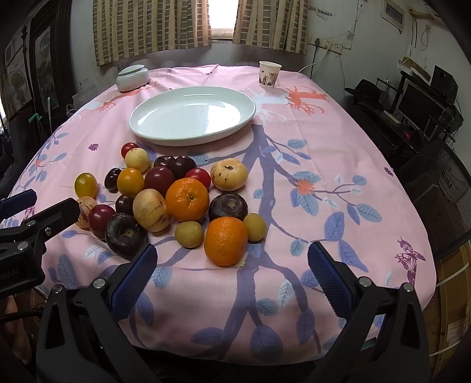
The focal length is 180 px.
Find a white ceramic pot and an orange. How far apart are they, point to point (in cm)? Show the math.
White ceramic pot: at (133, 77), depth ≈ 49.0 cm
Orange: at (226, 233), depth ≈ 15.0 cm
Offset in the image plane ≈ 58.1 cm
Depth offset = 49.0 − 15.0 = 34.0 cm
Distance = √(offset in the image plane² + depth offset²) = √(58.1² + 34.0²) = 67.3 cm
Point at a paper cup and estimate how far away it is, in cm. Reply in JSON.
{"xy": [268, 72], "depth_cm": 46.6}
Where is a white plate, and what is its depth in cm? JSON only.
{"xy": [193, 115], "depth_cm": 35.2}
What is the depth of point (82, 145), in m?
0.292
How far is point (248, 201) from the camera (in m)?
0.219
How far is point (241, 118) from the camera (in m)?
0.333
